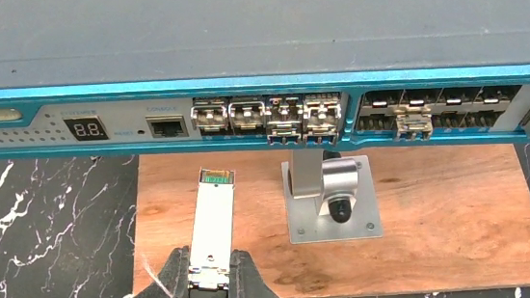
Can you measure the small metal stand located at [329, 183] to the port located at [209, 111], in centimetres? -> 26.6 cm
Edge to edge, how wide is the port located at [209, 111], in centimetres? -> 1.4 cm
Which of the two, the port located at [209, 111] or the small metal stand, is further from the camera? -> the small metal stand
